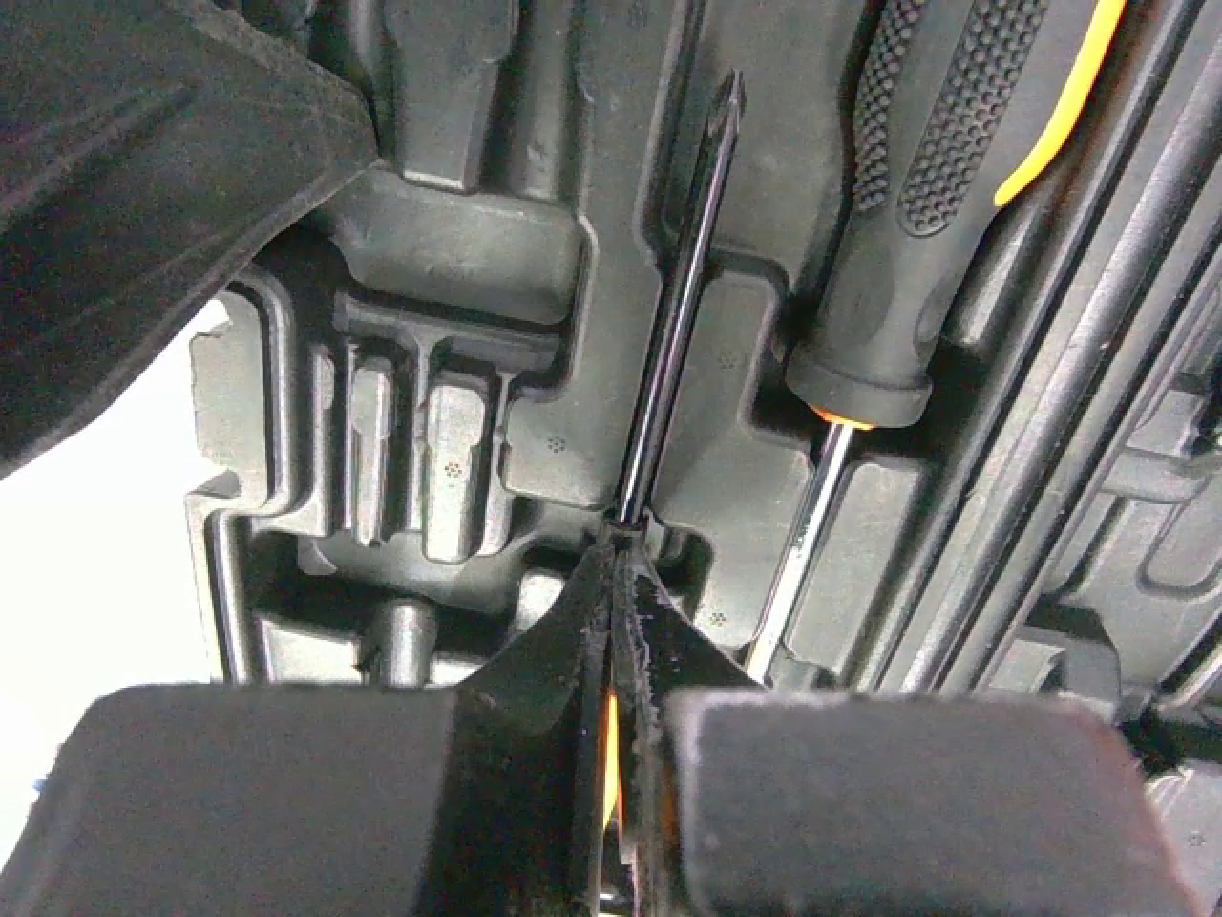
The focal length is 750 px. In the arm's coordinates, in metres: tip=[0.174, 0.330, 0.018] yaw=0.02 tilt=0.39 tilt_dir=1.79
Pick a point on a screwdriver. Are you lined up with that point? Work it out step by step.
Screwdriver: at (974, 90)
Spot straight below the gripper: (614, 560)
Gap right in the picture ≈ 0.049 m
Gap up in the picture ≈ 0.084 m
Picture right, in the arm's axes = (cos(yaw), sin(yaw)) = (cos(0.02), sin(0.02)) = (1.000, 0.020)
Picture up, in the arm's axes = (-sin(yaw), cos(yaw)) = (-0.020, 1.000)
Move = gap right × picture right + gap up × picture up = 0.049 × (1.000, 0.020) + 0.084 × (-0.020, 1.000) = (0.047, 0.085) m
Target = tip + move = (0.174, 0.330) + (0.047, 0.085) = (0.221, 0.415) m
Length of the move = √(0.047² + 0.085²) = 0.097 m
Lined up (within 0.02 m)? 0.097 ≥ 0.02, so no
